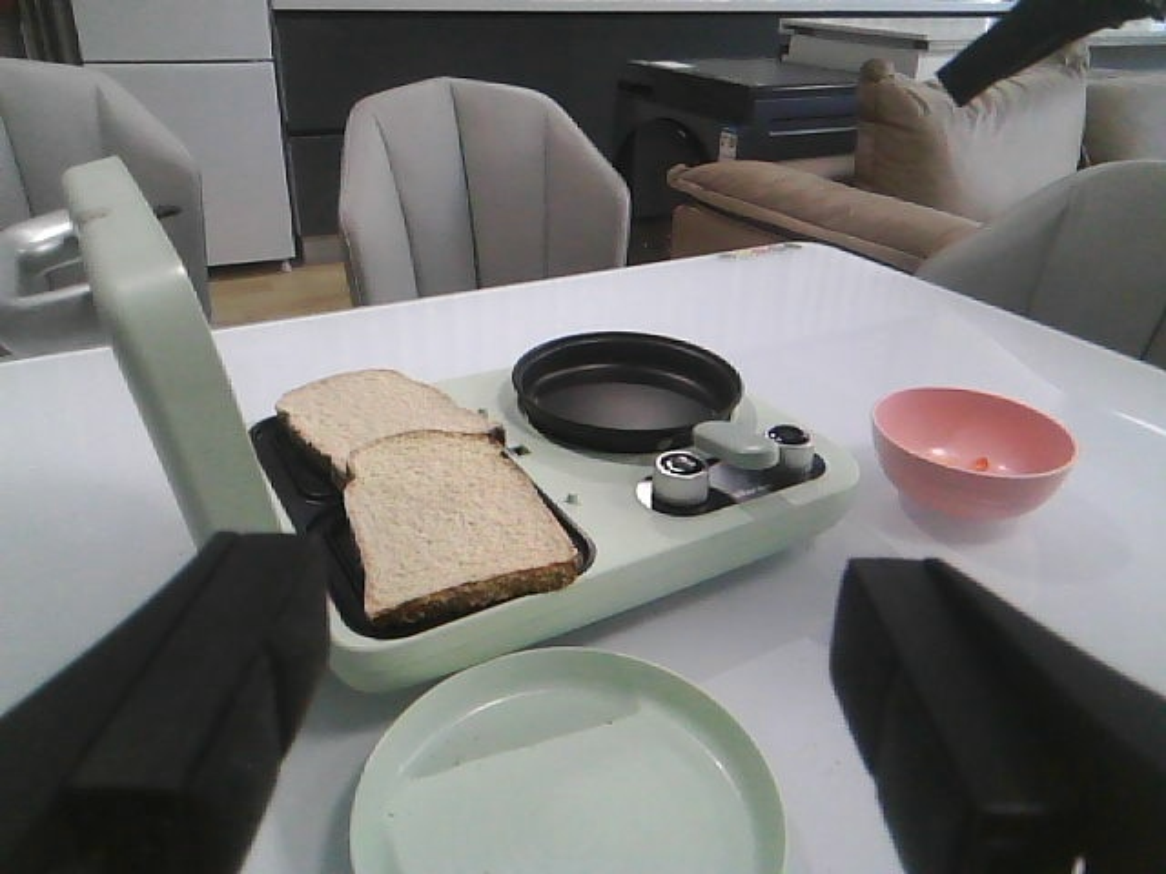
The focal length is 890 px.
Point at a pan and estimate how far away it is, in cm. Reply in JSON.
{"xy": [605, 390], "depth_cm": 66.8}
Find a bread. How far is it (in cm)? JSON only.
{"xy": [456, 528], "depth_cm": 46.7}
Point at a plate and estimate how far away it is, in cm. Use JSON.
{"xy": [549, 760], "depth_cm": 42.2}
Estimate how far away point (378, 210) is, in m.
1.357
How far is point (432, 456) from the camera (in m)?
0.518
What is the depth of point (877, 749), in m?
0.093
